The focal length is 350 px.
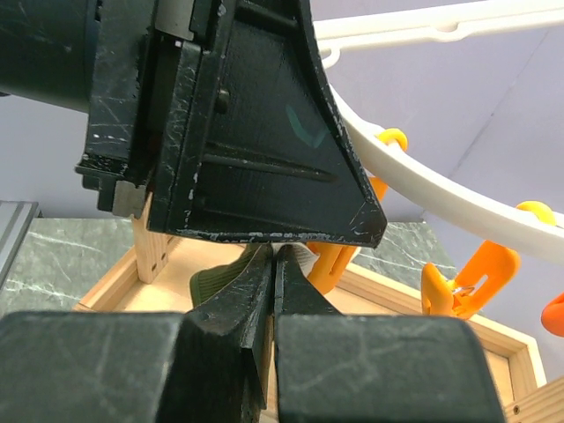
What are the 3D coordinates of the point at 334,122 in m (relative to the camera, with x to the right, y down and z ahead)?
(0.014, -0.027, 0.108)

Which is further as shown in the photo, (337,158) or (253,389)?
(337,158)

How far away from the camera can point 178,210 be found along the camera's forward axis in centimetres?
9.4

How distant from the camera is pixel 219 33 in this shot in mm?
80

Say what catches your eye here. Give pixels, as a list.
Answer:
- underwear [218,284]

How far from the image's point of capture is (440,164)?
0.65 meters

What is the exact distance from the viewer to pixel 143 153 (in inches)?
3.62

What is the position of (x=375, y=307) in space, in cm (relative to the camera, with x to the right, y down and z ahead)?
(13.3, 14.9, 52.9)

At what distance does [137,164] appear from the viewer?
0.09 metres

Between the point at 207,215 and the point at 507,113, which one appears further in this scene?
the point at 507,113

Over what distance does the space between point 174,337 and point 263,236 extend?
0.253 ft

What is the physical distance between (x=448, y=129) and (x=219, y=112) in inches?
23.38

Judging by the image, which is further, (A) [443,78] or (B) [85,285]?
(A) [443,78]

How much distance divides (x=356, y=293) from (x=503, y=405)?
238 millimetres

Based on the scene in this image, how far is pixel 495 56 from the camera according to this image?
1.693 ft

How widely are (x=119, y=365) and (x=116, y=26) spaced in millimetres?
73

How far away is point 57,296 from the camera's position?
0.44 m

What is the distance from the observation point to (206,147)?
95 mm
